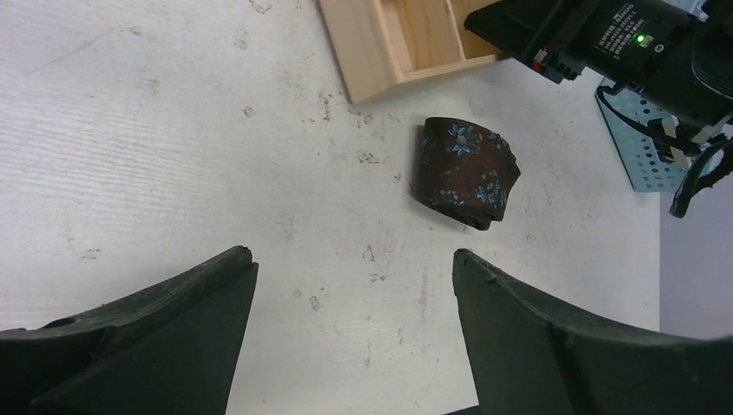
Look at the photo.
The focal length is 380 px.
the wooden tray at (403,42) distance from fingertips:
25 centimetres
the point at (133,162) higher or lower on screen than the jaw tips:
higher
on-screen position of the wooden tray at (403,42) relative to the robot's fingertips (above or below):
above
